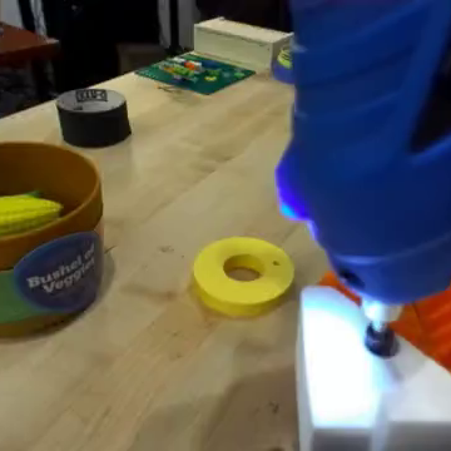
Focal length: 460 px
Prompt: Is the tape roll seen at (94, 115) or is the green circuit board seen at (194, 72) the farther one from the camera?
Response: I'd go with the green circuit board.

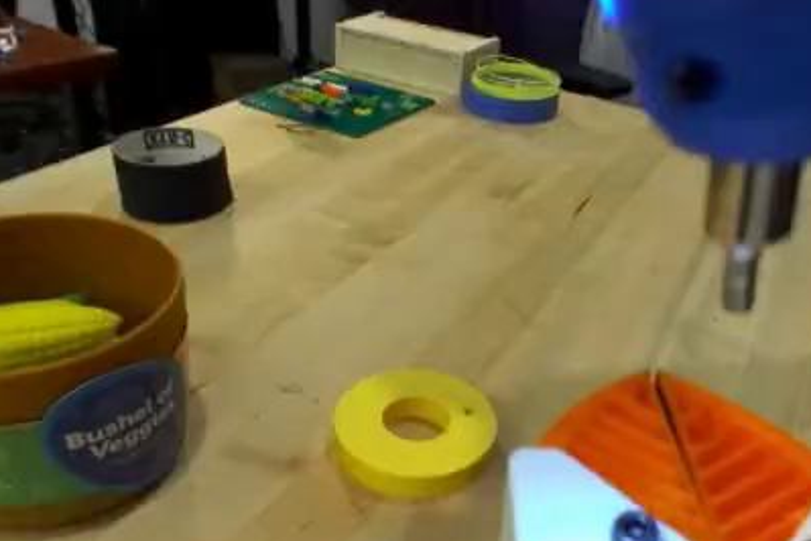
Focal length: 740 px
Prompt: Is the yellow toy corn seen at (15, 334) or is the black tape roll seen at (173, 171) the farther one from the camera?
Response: I'd go with the black tape roll.

